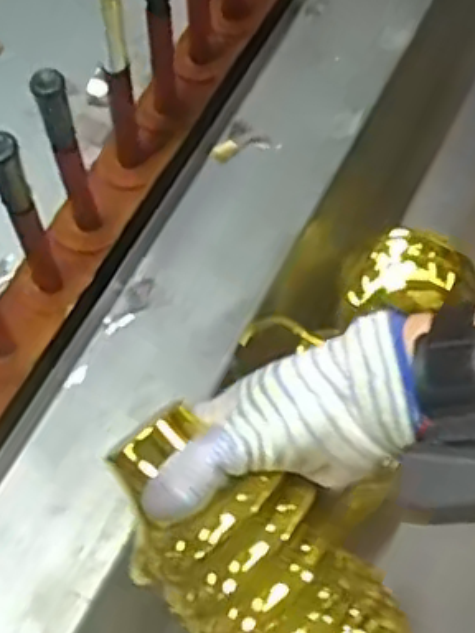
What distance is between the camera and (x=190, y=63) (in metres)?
0.669

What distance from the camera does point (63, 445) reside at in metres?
0.559

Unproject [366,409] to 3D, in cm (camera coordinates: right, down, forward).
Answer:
(6.0, 4.3, 43.3)

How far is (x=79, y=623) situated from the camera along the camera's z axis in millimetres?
512

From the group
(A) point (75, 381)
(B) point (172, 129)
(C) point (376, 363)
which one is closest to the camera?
(C) point (376, 363)

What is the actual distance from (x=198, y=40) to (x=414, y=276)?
8.93 inches

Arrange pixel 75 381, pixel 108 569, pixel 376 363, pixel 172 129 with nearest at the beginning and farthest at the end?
pixel 376 363
pixel 108 569
pixel 75 381
pixel 172 129

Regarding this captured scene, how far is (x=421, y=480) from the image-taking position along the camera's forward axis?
412 millimetres

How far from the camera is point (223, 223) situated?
637mm

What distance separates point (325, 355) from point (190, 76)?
0.306 metres

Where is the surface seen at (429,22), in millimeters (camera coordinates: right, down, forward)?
(187, -288, 918)

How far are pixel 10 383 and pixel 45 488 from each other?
2.71 inches

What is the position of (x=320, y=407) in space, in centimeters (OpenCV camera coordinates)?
(3.9, 4.3, 43.5)

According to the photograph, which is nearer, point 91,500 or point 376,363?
point 376,363

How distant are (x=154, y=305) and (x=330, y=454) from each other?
20.2cm

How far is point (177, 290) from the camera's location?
2.005 feet

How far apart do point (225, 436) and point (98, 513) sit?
0.462ft

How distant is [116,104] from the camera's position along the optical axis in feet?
1.932

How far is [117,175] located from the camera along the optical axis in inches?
24.64

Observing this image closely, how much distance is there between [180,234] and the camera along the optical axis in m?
0.634

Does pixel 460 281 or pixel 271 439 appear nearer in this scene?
pixel 271 439

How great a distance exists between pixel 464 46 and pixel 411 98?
8.3 cm
